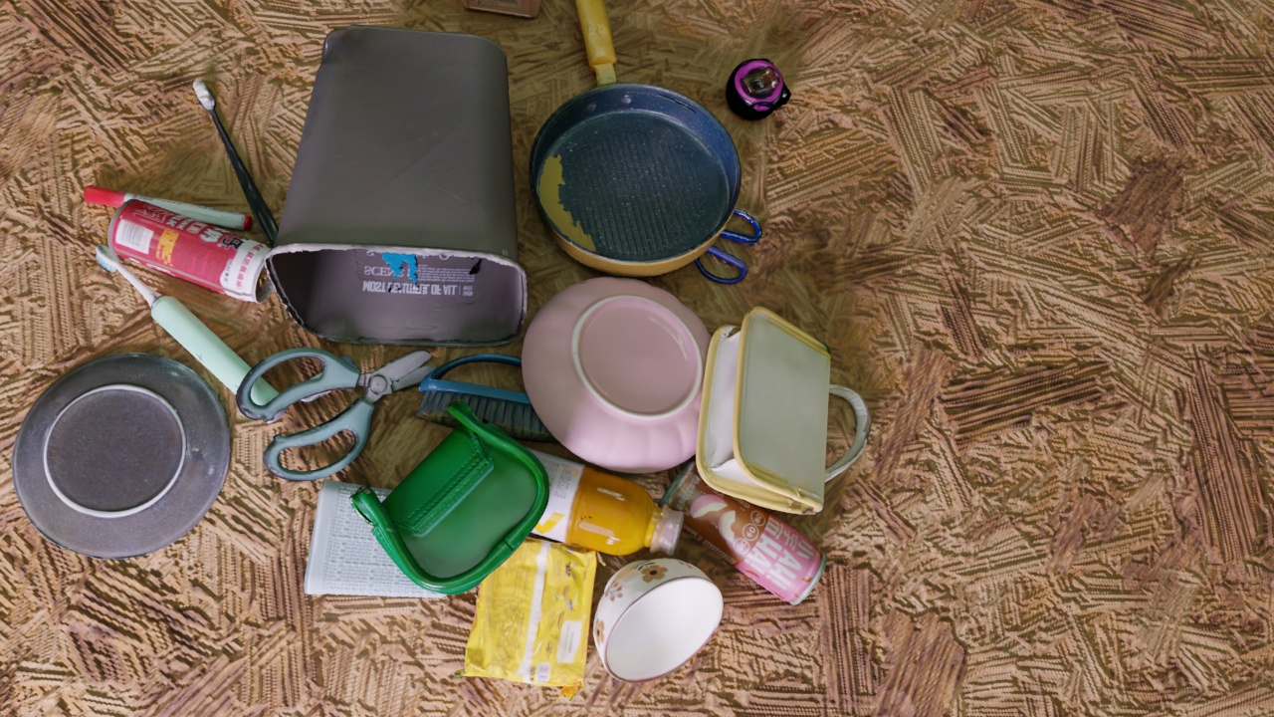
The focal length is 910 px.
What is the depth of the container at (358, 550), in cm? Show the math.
Endpoints: (306, 594), (442, 595)
True size ≈ 11.3 cm
Size in pixels = sqrt((442 - 306)^2 + (595 - 594)^2) = 136 px
Distance = focal length * true size / size in pixels = 910 * 11.3 / 136 = 75.6 cm
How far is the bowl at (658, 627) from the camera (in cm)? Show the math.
Endpoints: (593, 617), (721, 617)
True size ≈ 10.8 cm
Size in pixels = 721 - 593 = 128 px
Distance = focal length * true size / size in pixels = 910 * 10.8 / 128 = 76.8 cm
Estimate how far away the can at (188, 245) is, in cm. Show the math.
Endpoints: (109, 227), (271, 284)
True size ≈ 15.2 cm
Size in pixels = sqrt((271 - 109)^2 + (284 - 227)^2) = 172 px
Distance = focal length * true size / size in pixels = 910 * 15.2 / 172 = 80.4 cm
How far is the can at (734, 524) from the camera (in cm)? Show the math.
Endpoints: (670, 485), (817, 583)
True size ≈ 15.6 cm
Size in pixels = sqrt((817 - 670)^2 + (583 - 485)^2) = 177 px
Distance = focal length * true size / size in pixels = 910 * 15.6 / 177 = 80.2 cm
